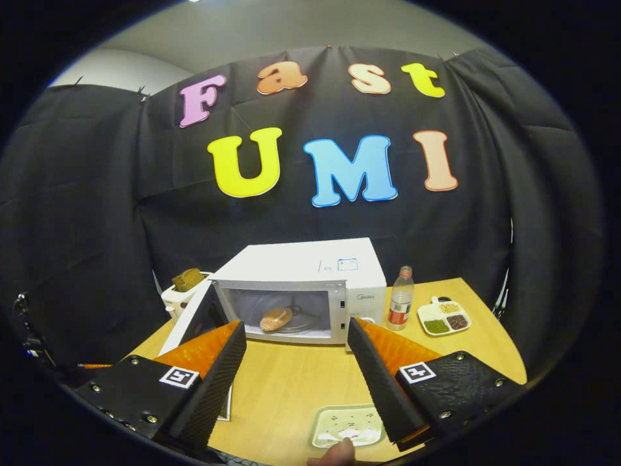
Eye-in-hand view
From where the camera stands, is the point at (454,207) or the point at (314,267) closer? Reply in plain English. The point at (314,267) is nearer.
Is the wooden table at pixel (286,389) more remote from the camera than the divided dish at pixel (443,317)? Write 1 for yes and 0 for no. 0
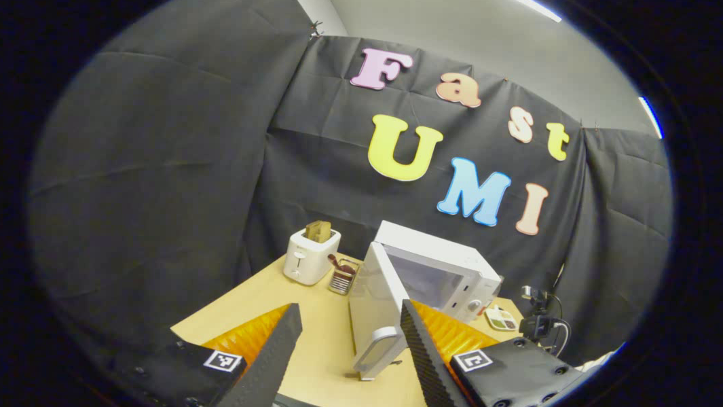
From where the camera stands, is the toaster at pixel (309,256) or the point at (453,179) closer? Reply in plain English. The toaster at pixel (309,256) is nearer.
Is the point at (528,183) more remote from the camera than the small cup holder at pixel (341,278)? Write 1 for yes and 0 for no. 1
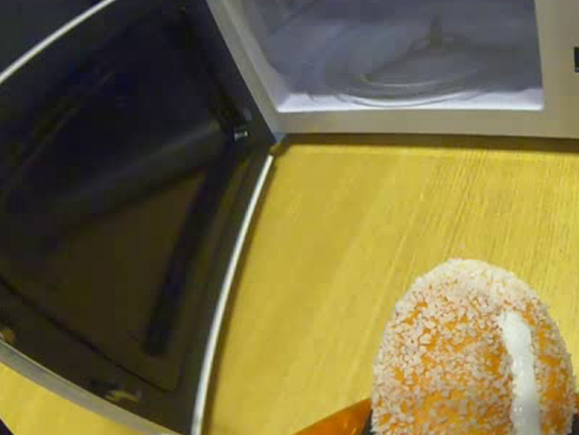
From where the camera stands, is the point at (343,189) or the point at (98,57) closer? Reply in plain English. The point at (98,57) is nearer.
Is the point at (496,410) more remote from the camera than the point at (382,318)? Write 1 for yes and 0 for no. 0
